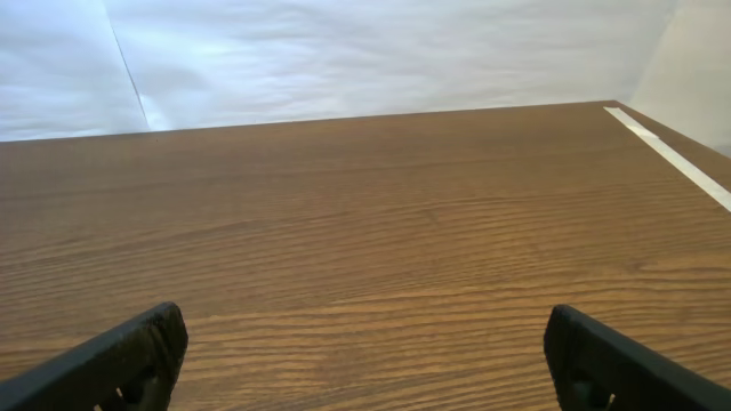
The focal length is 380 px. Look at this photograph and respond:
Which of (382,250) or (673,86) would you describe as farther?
(673,86)

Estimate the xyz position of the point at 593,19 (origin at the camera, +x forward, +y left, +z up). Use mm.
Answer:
(585, -362, 299)

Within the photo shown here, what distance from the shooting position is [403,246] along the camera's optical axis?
36.5cm

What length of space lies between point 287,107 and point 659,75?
662 millimetres

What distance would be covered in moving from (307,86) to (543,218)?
390mm

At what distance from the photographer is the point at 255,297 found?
1.033 feet

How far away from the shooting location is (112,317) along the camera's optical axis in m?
0.299

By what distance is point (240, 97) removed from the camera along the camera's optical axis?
1.895 ft

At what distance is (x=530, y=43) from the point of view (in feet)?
1.947

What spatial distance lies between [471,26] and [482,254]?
15.09 inches

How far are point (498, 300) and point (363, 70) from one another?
0.414m

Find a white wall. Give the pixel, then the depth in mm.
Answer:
[366, 57], 568 mm

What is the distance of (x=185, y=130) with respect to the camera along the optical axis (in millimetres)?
590

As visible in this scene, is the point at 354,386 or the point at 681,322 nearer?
the point at 354,386

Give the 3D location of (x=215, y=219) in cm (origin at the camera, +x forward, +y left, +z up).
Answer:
(40.2, 16.0, -1.1)

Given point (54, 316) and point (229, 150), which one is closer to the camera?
point (54, 316)

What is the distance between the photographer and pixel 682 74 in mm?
673

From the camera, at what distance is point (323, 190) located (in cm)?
44.6

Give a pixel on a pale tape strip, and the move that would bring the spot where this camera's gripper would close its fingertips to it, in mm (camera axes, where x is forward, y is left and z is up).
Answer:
[674,154], offset (411, -427, 106)
